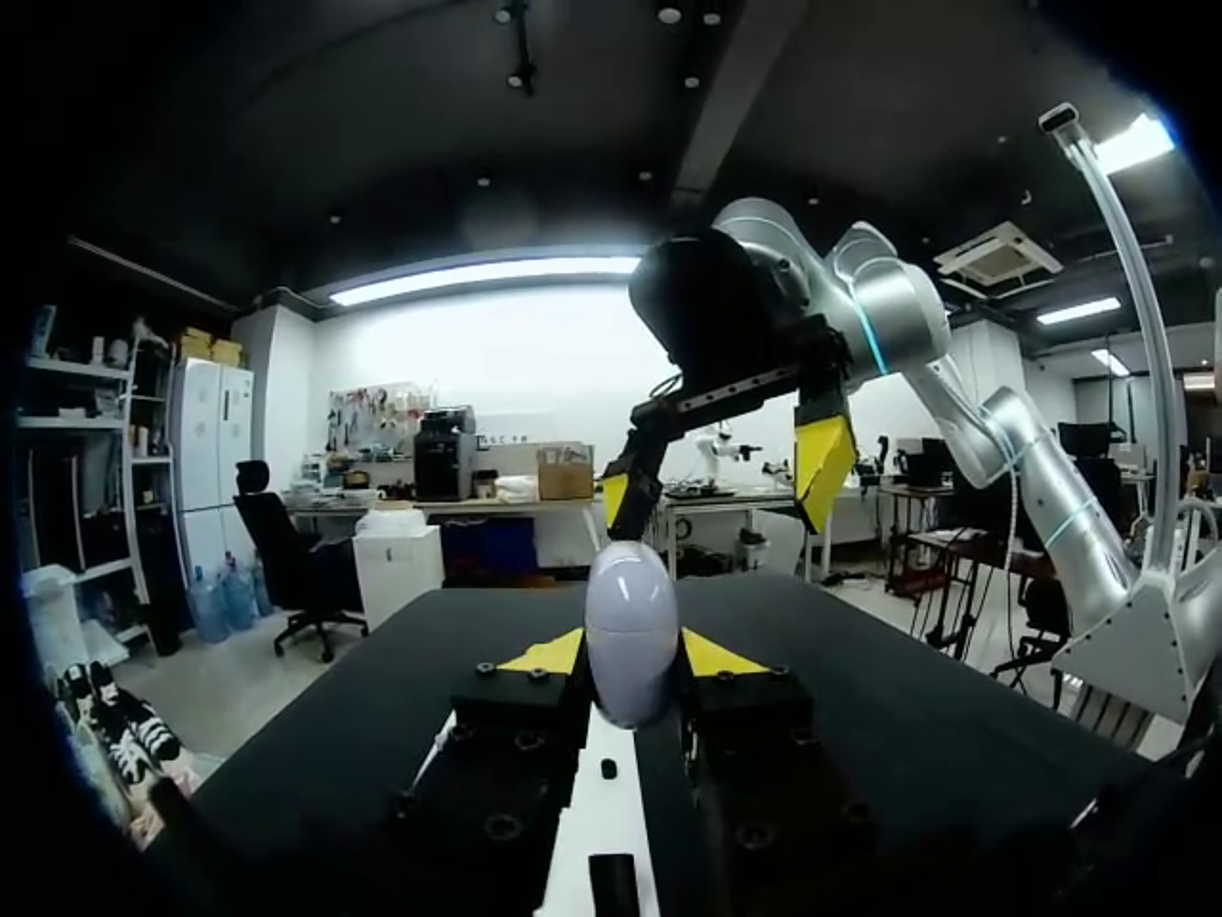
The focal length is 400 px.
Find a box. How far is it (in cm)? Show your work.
Location: (566, 467)
Endpoints: (565, 444), (565, 499)
Size in pixels = 499 - 444 = 55 px
True size ≈ 34.2 cm
Depth = focal length * true size / size in pixels = 400 * 34.2 / 55 = 248.7 cm
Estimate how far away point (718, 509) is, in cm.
224.3
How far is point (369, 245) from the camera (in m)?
2.52
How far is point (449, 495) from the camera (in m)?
2.55
